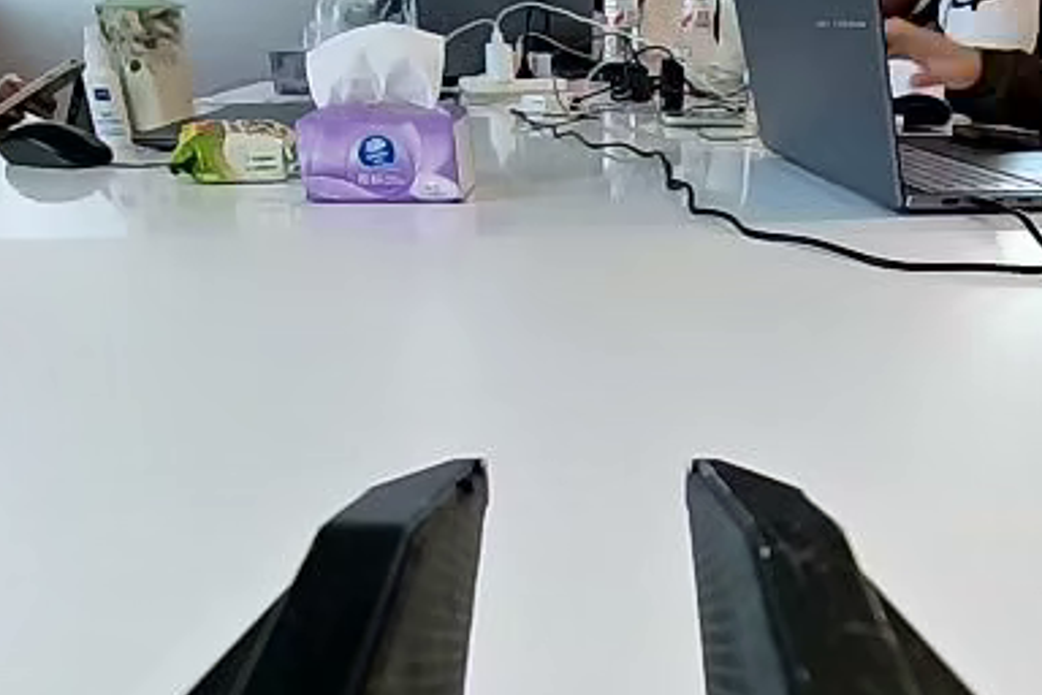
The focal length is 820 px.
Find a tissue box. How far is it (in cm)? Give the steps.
Location: (362, 150)
Edges: (299, 153), (465, 153)
Size in the image = 465 − 299 = 166 px
Physical size ≈ 12.0 cm
Depth = focal length × physical size ÷ size in the image = 820 × 12.0 ÷ 166 = 59.3 cm
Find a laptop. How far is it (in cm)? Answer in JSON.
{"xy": [831, 14], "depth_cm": 61.0}
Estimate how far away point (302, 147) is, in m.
0.605
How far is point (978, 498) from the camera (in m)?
0.258
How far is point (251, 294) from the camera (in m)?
0.434
